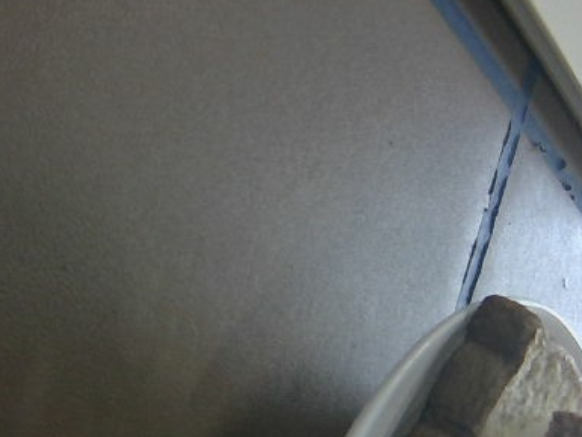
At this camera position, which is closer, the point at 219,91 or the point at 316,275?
the point at 219,91

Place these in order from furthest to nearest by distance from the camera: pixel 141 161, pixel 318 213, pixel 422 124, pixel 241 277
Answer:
pixel 422 124 → pixel 318 213 → pixel 241 277 → pixel 141 161

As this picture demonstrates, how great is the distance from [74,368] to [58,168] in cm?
4.1

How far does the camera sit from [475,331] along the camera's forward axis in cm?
19.1

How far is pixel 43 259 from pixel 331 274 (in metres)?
0.089

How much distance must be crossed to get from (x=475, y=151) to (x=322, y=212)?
0.085 meters

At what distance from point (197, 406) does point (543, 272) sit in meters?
0.187

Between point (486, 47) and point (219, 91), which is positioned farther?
point (486, 47)

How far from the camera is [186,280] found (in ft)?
0.534

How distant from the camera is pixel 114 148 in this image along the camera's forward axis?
5.79 inches

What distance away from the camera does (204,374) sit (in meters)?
0.167

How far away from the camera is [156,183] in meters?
0.155

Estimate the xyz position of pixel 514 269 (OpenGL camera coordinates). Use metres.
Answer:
(0.087, -0.020, -0.284)

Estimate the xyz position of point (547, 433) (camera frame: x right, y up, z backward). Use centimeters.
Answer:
(6.3, -5.3, -17.8)

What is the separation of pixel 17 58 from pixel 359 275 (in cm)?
11.7

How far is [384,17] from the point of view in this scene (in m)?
0.215

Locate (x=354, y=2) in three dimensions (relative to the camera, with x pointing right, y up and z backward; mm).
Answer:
(18, 61, -204)

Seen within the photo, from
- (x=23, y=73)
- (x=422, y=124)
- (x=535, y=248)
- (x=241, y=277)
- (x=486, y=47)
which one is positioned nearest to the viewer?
(x=23, y=73)

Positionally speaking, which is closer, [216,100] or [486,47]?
[216,100]

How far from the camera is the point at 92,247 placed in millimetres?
144

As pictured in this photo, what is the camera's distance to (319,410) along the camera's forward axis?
0.654 feet

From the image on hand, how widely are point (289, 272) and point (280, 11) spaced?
68 mm

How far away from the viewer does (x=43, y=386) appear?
13.7 cm
